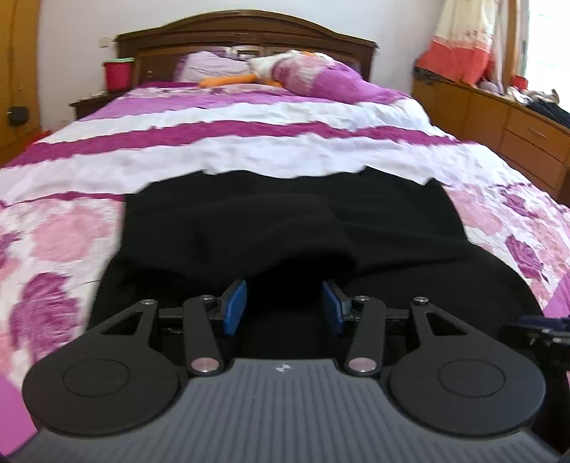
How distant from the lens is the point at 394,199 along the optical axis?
1.143 ft

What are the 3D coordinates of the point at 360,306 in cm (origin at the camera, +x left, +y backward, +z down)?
(-3.1, -10.1, 3.3)

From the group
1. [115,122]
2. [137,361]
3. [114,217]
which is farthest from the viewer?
[115,122]

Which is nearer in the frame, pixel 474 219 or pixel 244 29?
pixel 474 219

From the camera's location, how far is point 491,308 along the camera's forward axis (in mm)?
195

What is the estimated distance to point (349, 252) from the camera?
186 mm

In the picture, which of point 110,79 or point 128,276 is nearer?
point 128,276

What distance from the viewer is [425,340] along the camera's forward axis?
0.07 meters

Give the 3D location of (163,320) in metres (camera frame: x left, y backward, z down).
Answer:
(0.046, -0.089, 0.036)

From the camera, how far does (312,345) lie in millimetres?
165

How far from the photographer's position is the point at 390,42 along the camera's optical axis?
6.121 feet

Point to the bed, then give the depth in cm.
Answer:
(249, 150), 43.5 cm

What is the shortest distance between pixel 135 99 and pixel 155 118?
2.026 ft

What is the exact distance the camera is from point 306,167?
1.343 feet

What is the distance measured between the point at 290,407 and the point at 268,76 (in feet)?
4.98

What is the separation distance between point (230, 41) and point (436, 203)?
6.581ft

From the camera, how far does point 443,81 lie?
1.71 metres

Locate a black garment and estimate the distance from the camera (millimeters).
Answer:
[285,228], 199 millimeters

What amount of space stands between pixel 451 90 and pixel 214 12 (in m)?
1.95
